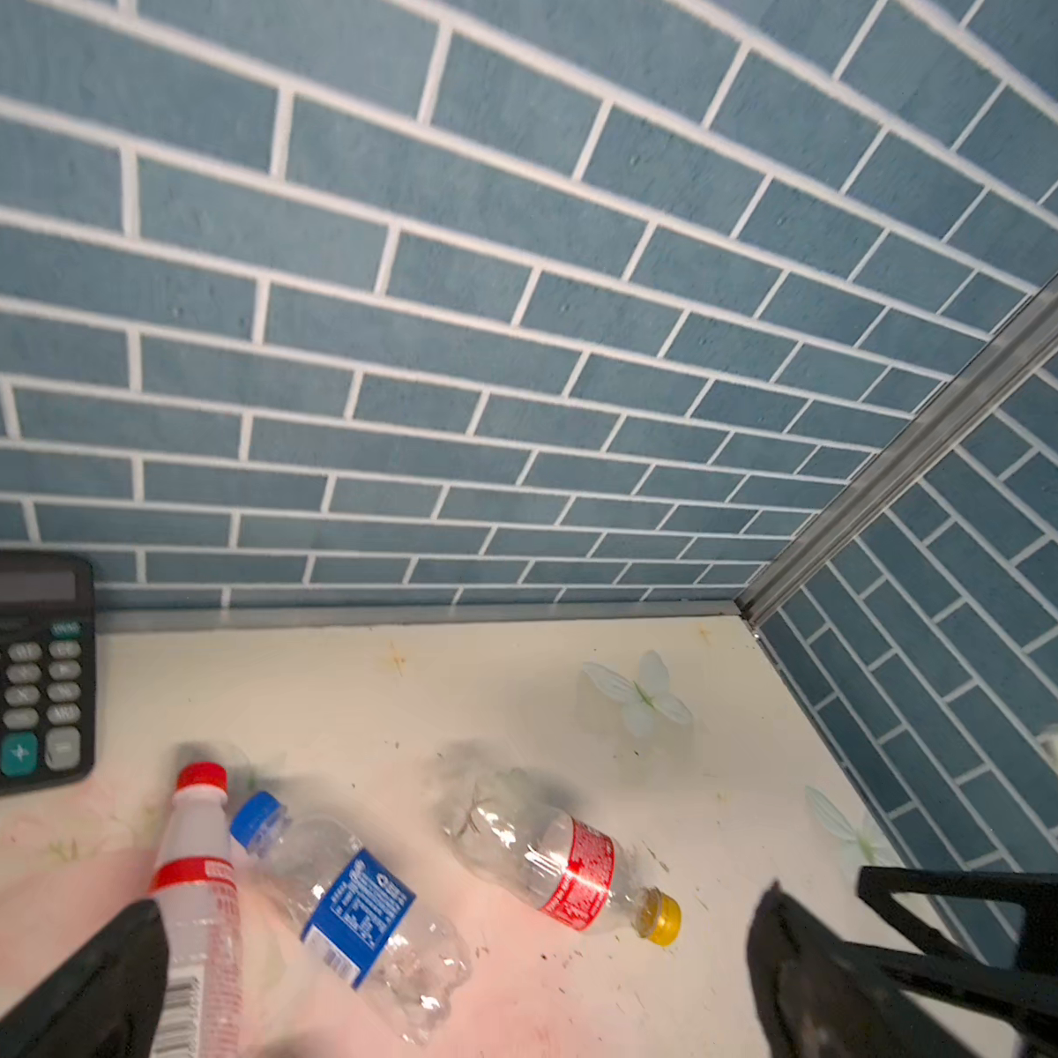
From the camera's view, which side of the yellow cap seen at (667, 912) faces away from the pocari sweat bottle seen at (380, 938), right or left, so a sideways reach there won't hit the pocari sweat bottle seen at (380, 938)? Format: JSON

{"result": "right"}

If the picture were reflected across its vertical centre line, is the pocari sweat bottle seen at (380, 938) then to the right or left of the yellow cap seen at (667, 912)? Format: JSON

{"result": "right"}

